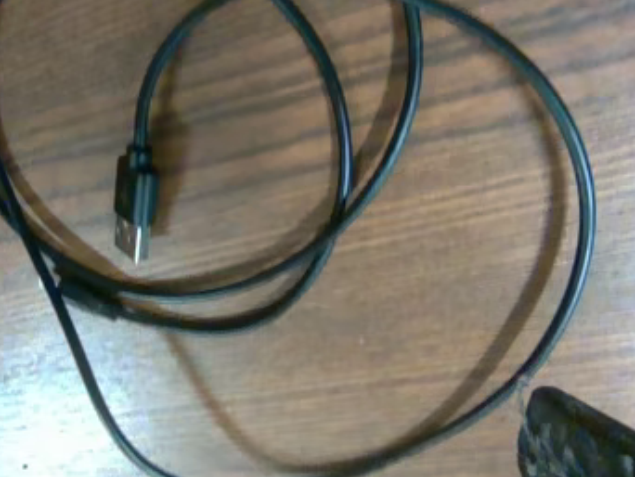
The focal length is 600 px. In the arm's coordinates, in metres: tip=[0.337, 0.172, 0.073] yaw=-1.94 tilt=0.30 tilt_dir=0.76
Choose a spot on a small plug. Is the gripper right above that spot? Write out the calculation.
Small plug: at (136, 190)
Spot straight below the gripper: (315, 236)
Error right in the picture ≈ -0.050 m
Error up in the picture ≈ 0.011 m
Picture right, in the arm's axes = (cos(yaw), sin(yaw)) = (cos(-1.94), sin(-1.94)) = (-0.361, -0.933)
Picture up, in the arm's axes = (-sin(yaw), cos(yaw)) = (0.933, -0.361)
Move = error right × picture right + error up × picture up = -0.050 × (-0.361, -0.933) + 0.011 × (0.933, -0.361) = (0.028, 0.043) m
Goal = tip + move = (0.337, 0.172) + (0.028, 0.043) = (0.365, 0.215) m
Distance to move = √(0.028² + 0.043²) = 0.051 m
Lined up (within 0.02 m)? 0.051 ≥ 0.02, so no
